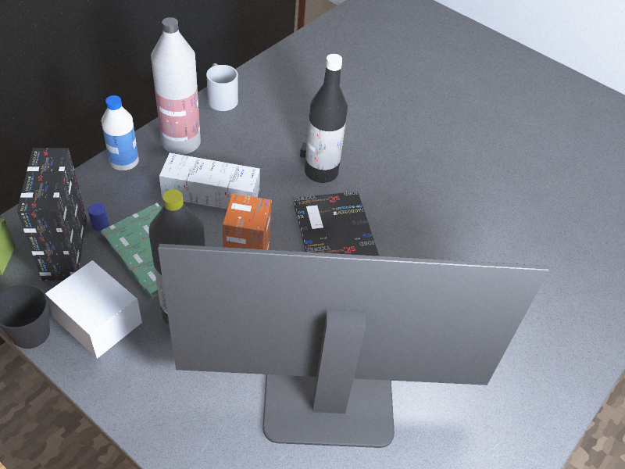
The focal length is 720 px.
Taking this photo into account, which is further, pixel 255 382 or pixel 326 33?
pixel 326 33

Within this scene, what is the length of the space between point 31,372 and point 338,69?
1427 mm

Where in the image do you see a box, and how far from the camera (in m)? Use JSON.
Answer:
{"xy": [94, 308], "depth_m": 1.232}

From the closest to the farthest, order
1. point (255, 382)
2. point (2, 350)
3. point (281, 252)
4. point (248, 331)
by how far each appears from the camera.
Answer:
point (281, 252) → point (248, 331) → point (255, 382) → point (2, 350)

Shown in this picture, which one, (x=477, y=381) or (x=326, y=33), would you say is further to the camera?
(x=326, y=33)

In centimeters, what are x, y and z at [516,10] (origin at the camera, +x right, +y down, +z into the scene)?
(54.5, -59.9, 192.1)

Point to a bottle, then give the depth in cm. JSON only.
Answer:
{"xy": [176, 91], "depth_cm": 146.1}

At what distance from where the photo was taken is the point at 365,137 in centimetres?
167.5

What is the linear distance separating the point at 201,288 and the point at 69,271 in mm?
461

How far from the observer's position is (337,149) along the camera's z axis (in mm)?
1510

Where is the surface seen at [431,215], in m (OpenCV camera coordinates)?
(0.255, -0.041, 1.534)

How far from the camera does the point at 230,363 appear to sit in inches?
45.04

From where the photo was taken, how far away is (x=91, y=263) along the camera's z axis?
129.3 cm

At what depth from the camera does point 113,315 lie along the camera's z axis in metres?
1.225

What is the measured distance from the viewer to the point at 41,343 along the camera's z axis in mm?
1264

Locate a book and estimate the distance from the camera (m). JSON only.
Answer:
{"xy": [334, 224], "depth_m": 1.480}

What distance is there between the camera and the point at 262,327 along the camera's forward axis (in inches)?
41.73

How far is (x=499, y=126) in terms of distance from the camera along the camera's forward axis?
1.737 m

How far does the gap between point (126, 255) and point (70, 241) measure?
115mm

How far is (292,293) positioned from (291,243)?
46.7 centimetres
